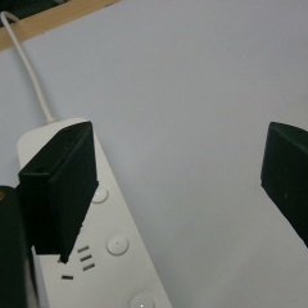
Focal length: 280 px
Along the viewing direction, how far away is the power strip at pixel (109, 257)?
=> 0.184 m.
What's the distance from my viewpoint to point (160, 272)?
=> Somewhere near 0.210 m.
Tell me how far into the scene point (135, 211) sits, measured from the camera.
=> It's 0.241 m away.
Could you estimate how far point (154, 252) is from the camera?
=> About 0.219 m from the camera.
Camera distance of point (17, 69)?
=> The camera is 0.362 m from point (17, 69).
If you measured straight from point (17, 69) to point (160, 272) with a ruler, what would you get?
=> approx 0.309 m
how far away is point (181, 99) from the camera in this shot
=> Roughly 0.329 m from the viewpoint.
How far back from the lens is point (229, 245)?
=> I'd estimate 0.221 m.
